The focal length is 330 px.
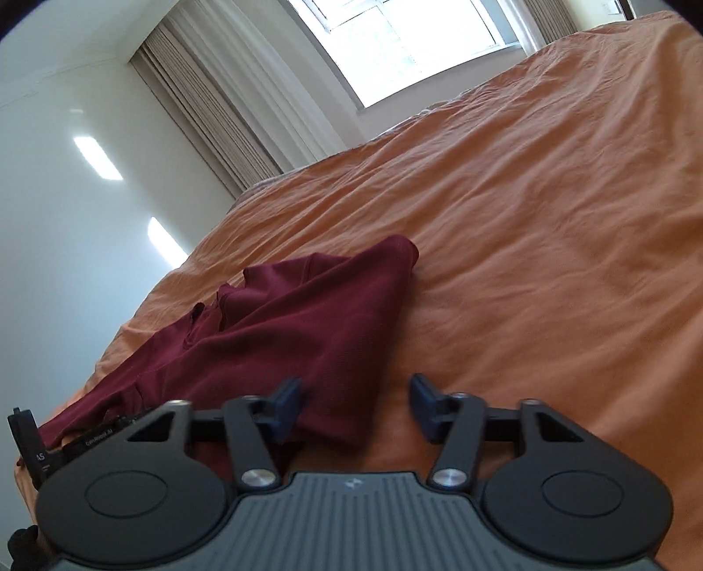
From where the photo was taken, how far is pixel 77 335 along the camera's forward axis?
1274 millimetres

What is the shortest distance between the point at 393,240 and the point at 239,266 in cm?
34.1

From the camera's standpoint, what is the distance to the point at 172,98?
2.080 metres

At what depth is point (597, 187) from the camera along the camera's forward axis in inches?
6.80

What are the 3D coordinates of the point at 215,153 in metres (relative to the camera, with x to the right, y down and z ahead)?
(-1.207, -1.340, 2.419)

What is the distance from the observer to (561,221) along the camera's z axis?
0.179 m

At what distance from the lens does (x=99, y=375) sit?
1.632 feet

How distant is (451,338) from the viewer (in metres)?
0.169

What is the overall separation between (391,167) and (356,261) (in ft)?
0.797

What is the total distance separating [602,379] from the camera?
0.100 meters

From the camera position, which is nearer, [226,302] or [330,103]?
[226,302]

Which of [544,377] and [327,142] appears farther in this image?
[327,142]

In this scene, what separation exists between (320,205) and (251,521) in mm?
442

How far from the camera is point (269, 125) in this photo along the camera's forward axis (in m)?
2.289

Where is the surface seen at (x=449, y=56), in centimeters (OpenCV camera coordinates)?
(81.6, -215.8, 210.4)

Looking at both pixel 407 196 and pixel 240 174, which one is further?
pixel 240 174

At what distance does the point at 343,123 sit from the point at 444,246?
2.488 m
